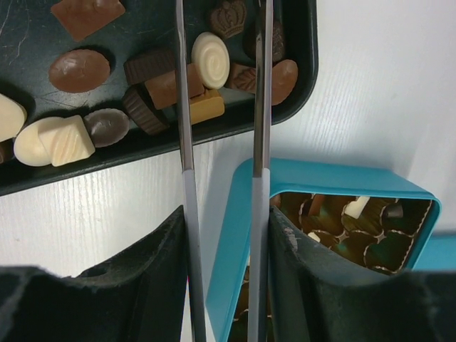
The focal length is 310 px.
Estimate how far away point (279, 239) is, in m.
0.101
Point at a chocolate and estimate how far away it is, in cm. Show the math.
Pixel: (78, 73)
Endpoints: (48, 75), (109, 67)
Apparent span = √((109 - 48)² + (75 - 67)²) = 62 px
True span ≈ 3.6 cm
Distance = focal length × true span / apparent span = 310 × 3.6 / 62 = 18.0 cm
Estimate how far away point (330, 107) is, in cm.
26.8
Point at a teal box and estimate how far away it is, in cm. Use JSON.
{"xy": [296, 176], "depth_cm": 24.0}
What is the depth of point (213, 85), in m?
0.219
